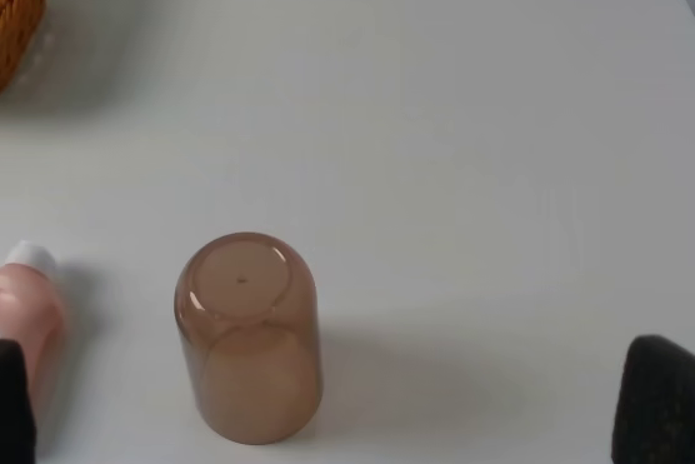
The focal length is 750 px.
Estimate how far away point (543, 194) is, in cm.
46.9
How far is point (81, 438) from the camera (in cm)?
37.3
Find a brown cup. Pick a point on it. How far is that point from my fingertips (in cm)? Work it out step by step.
Where the fingertips would meet: pixel (321, 364), depth ≈ 12.0 cm
Brown cup: pixel (249, 334), depth ≈ 30.8 cm
Ahead = object depth − fingertip depth = 30.8 − 12.0 = 18.8 cm
Right of the fingertips ≈ -2.2 cm
Down from the fingertips ≈ 3.6 cm
Total distance = √(ahead² + right² + down²) = √(18.8² + (-2.2)² + 3.6²) = 19.3 cm
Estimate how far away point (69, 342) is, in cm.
40.9
